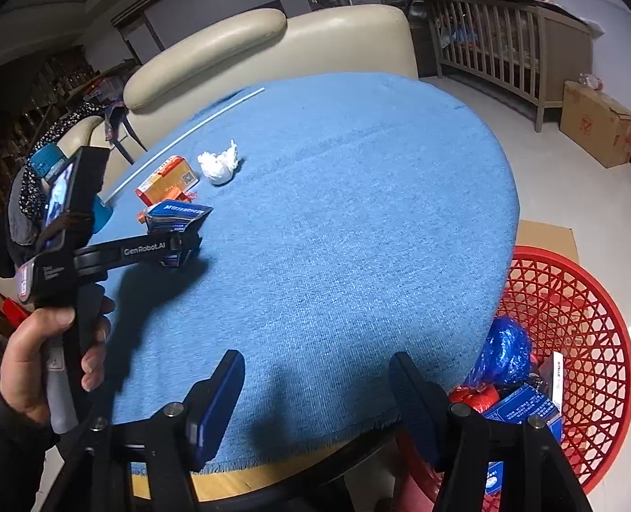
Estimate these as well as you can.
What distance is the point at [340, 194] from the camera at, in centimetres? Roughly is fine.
25 cm
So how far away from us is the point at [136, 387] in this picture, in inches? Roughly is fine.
7 in
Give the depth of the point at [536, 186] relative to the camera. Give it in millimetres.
954 mm
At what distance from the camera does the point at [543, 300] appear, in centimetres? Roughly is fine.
22 cm
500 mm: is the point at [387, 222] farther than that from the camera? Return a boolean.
False
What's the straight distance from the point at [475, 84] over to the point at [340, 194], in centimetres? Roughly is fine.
243 cm
